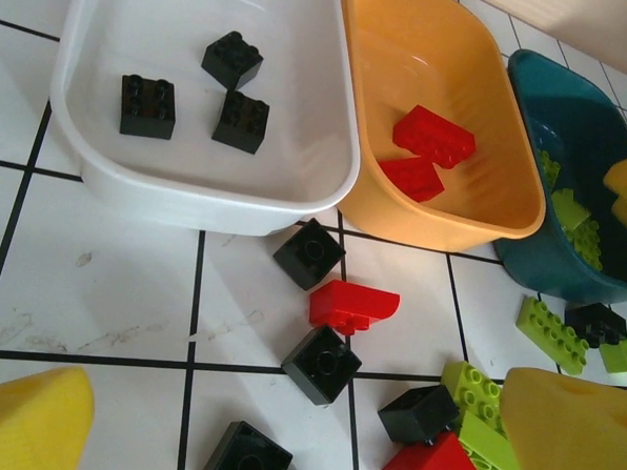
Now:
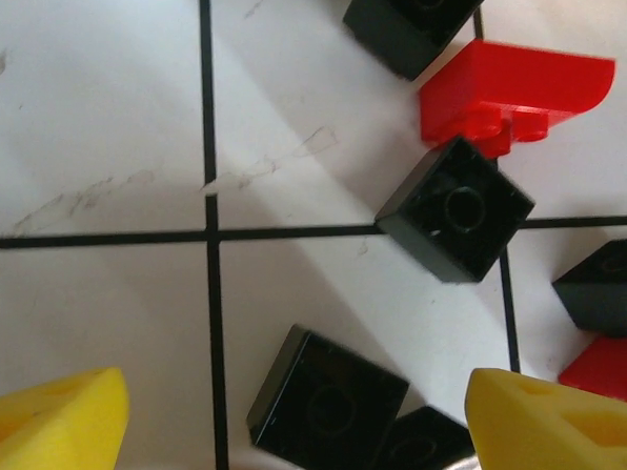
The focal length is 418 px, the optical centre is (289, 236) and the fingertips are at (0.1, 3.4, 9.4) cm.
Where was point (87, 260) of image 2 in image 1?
[116, 373]
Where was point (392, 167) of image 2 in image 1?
[292, 336]
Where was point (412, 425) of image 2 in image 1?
out of view
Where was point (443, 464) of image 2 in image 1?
out of view
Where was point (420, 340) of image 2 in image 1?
[301, 440]
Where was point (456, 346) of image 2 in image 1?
[321, 447]
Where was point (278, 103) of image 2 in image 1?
[234, 294]
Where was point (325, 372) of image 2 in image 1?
[249, 445]
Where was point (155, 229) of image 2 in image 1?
[158, 359]
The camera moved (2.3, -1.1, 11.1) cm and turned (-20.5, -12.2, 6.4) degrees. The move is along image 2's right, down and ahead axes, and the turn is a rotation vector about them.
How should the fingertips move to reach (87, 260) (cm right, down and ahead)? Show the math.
Match in image 1: (116, 373)
Lens distortion: small
Corrected for the turn = (116, 373) rotated by (20.5, 12.2, -6.4) degrees = (226, 227)
Disparity in x = 226 - 87 = 139 px
Pixels from centre = 226 - 289 = -63 px
Depth = (focal length * move right - pixels from centre * move ahead) / disparity = (418 * 2.3 - (-63) * 11.1) / 139 = (961.4 - (-699.3)) / 139 = 1660.7 / 139 = 11.9 cm
Right of the camera = (x - centre x) * depth / focal length = (87 - 289) * 11.9 / 418 = -5.8 cm
Down from the camera = (y - centre y) * depth / focal length = (260 - 236) * 11.9 / 418 = 0.7 cm
Offset = (right, down, depth) - fingertips = (-5.8, 0.7, 11.9) - (0.1, 3.4, 9.4) = (-5.9, -2.7, 2.5) cm
Between the fingers? no
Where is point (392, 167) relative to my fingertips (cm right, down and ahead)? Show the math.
Match in image 1: (292, 336)
Lens distortion: small
Corrected for the turn = (292, 336) rotated by (20.5, 12.2, -6.4) degrees = (385, 179)
Disparity in y = 179 - 167 = 12 px
Pixels from centre = 179 - 236 = -57 px
Depth = (focal length * move down - pixels from centre * move ahead) / disparity = (418 * (-1.1) - (-57) * 11.1) / 12 = (-459.8 - (-632.7)) / 12 = 172.9 / 12 = 14.4 cm
Right of the camera = (x - centre x) * depth / focal length = (392 - 289) * 14.4 / 418 = 3.5 cm
Down from the camera = (y - centre y) * depth / focal length = (167 - 236) * 14.4 / 418 = -2.4 cm
Offset = (right, down, depth) - fingertips = (3.5, -2.4, 14.4) - (0.1, 3.4, 9.4) = (3.4, -5.8, 5.0) cm
Between the fingers? no
